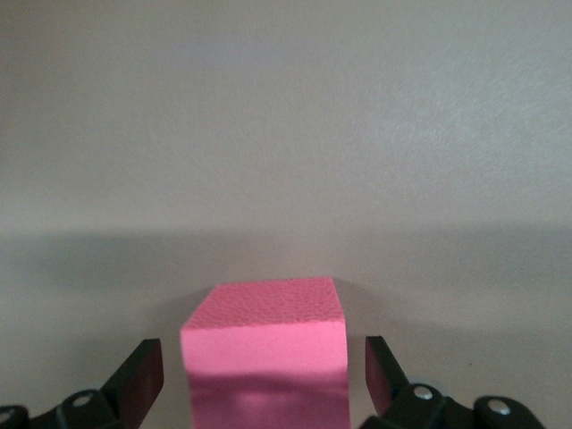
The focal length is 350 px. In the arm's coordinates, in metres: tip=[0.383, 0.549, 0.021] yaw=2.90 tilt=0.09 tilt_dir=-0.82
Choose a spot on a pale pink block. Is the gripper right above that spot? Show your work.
Pale pink block: pixel (264, 348)
Spot straight below the gripper: (265, 341)
Gap right in the picture ~ 0.006 m
Gap up in the picture ~ 0.015 m, ignoring height (the point only appears below the landing spot because of the viewpoint)
Picture right, in the arm's axes = (cos(yaw), sin(yaw)) = (cos(2.90), sin(2.90)) = (-0.971, 0.239)
Picture up, in the arm's axes = (-sin(yaw), cos(yaw)) = (-0.239, -0.971)
Move = gap right * picture right + gap up * picture up = 0.006 * (-0.971, 0.239) + 0.015 * (-0.239, -0.971) = (-0.009, -0.013) m
Goal = tip + move = (0.383, 0.549) + (-0.009, -0.013) = (0.374, 0.536) m
Distance to move = sqrt((-0.009)**2 + (-0.013)**2) = 0.016 m
Lined up (within 0.02 m)? 0.016 < 0.02, so yes
